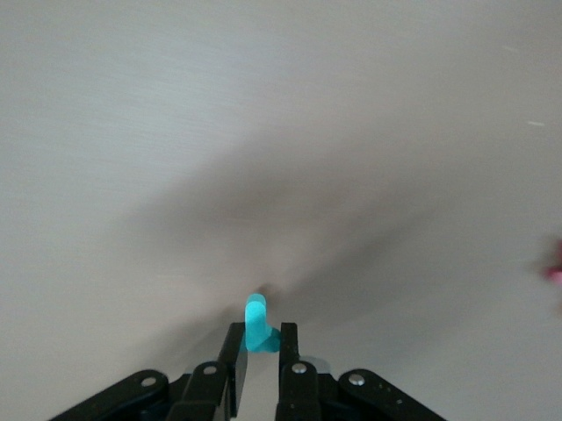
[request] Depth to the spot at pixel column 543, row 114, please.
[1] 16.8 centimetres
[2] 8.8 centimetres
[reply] [1] 16.8 centimetres
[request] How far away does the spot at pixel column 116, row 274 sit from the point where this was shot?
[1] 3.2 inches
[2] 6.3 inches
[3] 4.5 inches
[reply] [2] 6.3 inches
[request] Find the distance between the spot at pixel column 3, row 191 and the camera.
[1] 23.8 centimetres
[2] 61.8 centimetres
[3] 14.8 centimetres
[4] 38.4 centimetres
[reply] [3] 14.8 centimetres
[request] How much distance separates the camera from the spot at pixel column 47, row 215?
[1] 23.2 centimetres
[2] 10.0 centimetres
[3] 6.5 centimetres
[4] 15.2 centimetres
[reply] [4] 15.2 centimetres
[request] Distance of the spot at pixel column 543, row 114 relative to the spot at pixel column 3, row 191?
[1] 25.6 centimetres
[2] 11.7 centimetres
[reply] [1] 25.6 centimetres
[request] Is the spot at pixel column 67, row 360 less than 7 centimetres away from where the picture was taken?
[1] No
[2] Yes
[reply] [1] No
